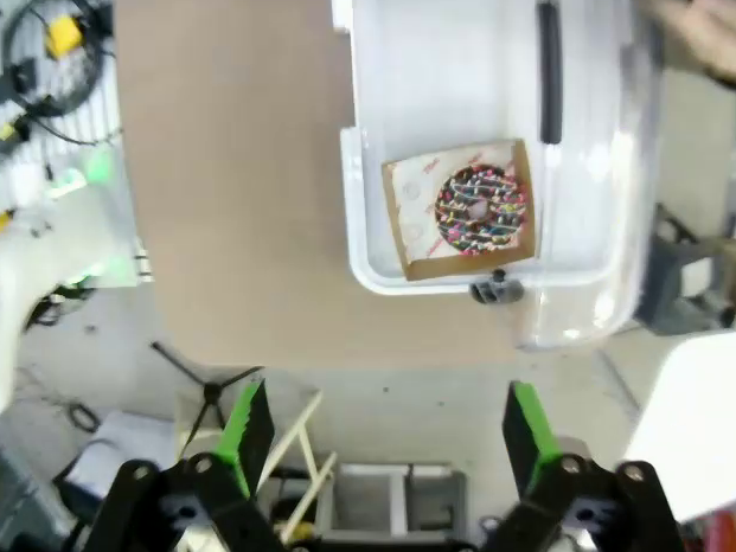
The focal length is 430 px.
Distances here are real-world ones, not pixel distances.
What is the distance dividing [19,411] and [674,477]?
302.7 centimetres

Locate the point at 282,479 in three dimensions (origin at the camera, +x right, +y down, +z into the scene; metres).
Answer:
(-0.388, 0.924, 1.784)

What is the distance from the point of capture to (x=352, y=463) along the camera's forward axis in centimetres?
181.3

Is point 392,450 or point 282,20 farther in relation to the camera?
point 392,450

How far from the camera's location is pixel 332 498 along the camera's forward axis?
177.2cm

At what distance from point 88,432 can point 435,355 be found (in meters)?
2.232

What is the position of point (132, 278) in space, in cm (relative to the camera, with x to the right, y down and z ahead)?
(-39.6, 0.4, 64.9)

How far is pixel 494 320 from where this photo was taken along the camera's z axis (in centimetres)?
49.9

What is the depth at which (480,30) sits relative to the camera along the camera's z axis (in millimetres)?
365

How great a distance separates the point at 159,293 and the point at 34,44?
0.505 metres

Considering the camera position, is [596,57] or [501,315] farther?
[501,315]

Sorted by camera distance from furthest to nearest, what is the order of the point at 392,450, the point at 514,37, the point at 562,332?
the point at 392,450 > the point at 514,37 > the point at 562,332

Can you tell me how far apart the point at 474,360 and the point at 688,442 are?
0.551 m

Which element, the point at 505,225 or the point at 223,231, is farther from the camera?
the point at 223,231

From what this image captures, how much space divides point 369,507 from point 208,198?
191.1 cm

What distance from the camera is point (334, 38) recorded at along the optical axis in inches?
14.97

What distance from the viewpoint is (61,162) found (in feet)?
1.843

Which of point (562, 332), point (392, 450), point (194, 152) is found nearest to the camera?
point (562, 332)

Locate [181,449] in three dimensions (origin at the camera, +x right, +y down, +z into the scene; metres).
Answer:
(-0.755, 0.703, 1.537)

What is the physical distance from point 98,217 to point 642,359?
1870 mm

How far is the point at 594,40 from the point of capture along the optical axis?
361 mm

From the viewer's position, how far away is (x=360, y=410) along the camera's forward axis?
1.683 metres

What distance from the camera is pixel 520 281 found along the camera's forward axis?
1.462ft
